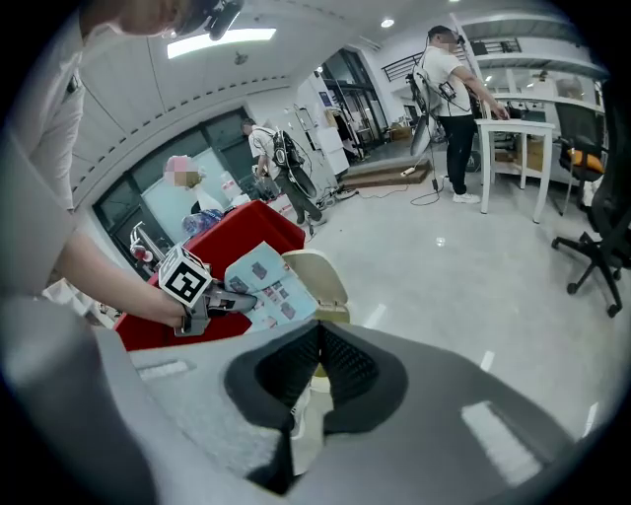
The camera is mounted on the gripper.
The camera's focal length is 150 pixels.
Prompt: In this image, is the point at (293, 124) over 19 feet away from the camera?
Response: Nope

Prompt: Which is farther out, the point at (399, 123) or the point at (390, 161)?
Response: The point at (399, 123)

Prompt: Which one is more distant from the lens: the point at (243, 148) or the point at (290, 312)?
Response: The point at (243, 148)

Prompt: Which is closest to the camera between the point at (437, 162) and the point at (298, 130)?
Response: The point at (437, 162)

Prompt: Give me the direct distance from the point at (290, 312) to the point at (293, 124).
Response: 10.5 feet

